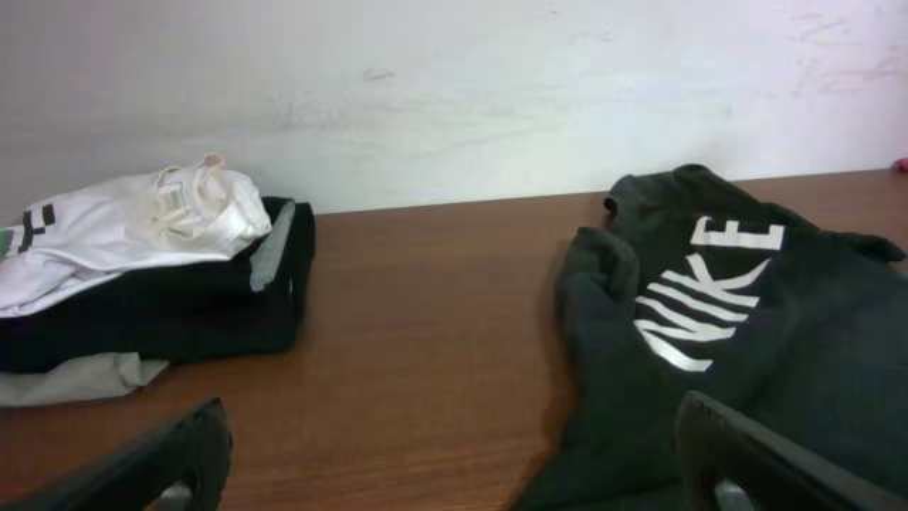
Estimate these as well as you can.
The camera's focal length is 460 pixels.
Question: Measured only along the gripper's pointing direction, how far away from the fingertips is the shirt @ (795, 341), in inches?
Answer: 8.6

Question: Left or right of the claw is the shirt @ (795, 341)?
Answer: right

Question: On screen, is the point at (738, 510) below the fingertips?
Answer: yes

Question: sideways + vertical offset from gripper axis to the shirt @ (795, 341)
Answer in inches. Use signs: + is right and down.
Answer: (10.4, 5.6)

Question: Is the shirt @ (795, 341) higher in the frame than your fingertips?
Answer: yes

